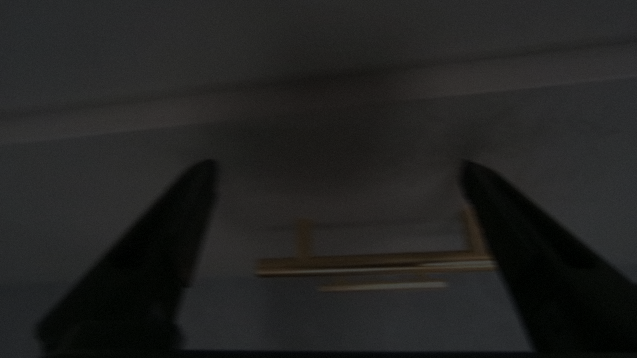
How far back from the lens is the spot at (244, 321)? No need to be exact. 0.63 metres.
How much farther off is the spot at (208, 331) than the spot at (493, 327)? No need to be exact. 0.10 metres.
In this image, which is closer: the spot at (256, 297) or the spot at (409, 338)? The spot at (409, 338).
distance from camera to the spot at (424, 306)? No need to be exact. 0.56 metres.
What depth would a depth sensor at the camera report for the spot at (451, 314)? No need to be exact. 0.55 metres.
